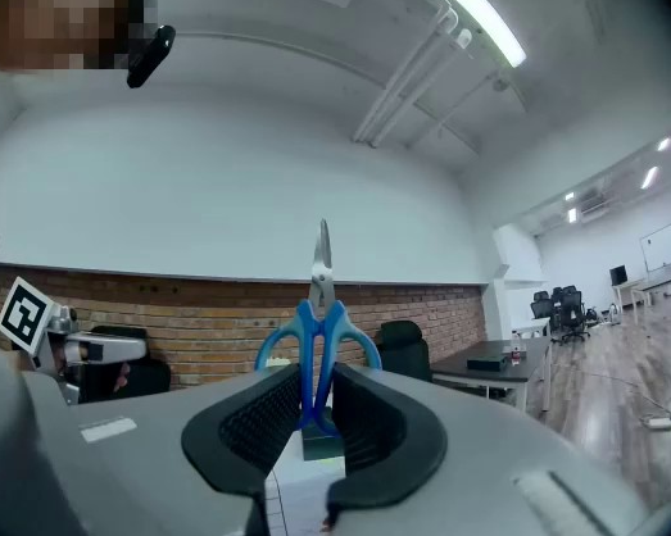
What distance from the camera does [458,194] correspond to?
2.41 metres

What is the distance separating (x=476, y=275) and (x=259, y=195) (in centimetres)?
233.4

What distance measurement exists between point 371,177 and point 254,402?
1.75 meters

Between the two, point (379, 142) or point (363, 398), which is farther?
point (379, 142)

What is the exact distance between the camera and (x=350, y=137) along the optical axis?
5.355ft

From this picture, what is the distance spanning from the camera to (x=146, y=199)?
2.405 feet

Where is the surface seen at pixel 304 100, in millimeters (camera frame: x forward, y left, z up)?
(1458, 251, 1559)

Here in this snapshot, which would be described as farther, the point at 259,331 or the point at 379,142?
the point at 379,142

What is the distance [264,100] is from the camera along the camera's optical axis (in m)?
1.30

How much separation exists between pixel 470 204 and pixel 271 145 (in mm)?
2611

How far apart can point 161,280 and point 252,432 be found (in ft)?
3.77

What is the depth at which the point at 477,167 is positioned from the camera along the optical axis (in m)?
2.24

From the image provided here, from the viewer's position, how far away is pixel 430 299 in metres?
1.69

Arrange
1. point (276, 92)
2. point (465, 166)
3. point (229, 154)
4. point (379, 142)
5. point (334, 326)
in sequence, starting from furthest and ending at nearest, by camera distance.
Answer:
point (465, 166), point (379, 142), point (276, 92), point (229, 154), point (334, 326)

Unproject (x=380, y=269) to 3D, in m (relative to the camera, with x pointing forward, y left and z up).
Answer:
(1.308, -0.305, -0.013)

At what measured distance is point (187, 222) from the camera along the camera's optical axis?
820 mm

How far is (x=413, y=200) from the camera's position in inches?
69.56

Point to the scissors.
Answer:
[317,319]
